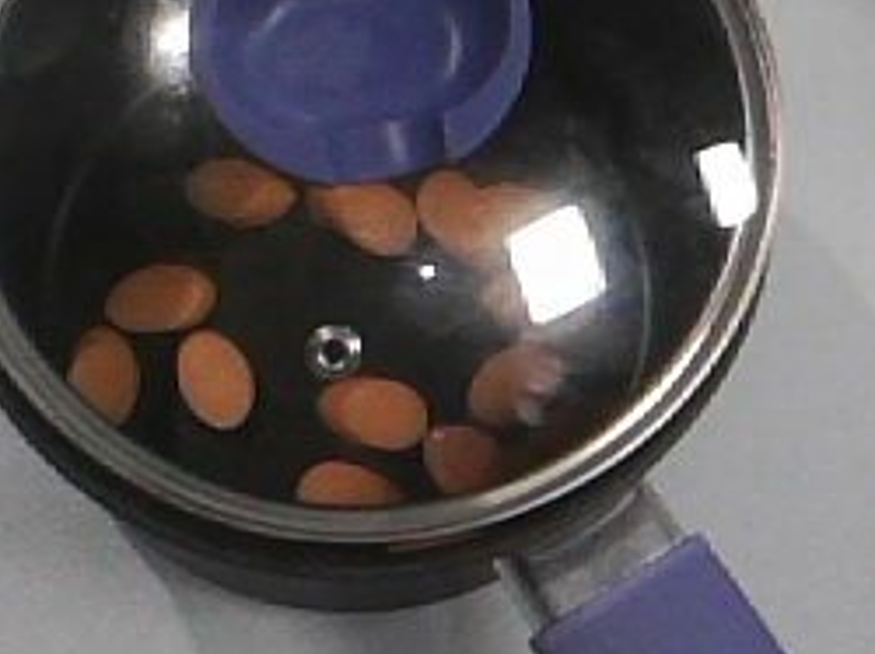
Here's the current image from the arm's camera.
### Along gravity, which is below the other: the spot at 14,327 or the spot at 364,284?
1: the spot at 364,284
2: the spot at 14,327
1

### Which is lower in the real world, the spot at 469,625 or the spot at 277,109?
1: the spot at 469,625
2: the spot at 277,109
1

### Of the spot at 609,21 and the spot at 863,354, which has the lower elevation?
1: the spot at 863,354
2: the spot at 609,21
1

